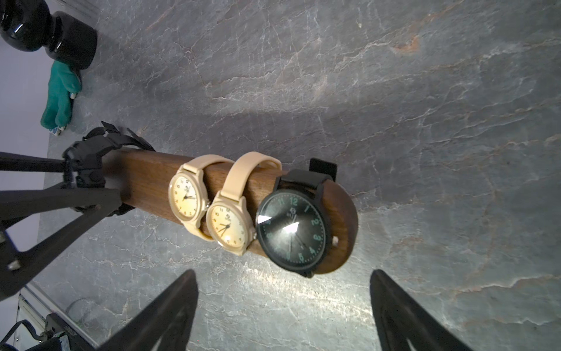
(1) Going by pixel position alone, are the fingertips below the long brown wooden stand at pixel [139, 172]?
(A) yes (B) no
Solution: A
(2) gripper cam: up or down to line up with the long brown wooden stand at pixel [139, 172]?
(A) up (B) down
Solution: A
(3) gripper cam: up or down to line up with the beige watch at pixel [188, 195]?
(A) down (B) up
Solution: B
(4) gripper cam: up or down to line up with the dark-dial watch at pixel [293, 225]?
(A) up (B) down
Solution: A
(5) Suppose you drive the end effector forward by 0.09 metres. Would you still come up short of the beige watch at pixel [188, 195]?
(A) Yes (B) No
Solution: B
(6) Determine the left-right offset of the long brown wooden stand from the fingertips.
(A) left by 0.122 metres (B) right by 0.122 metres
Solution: A
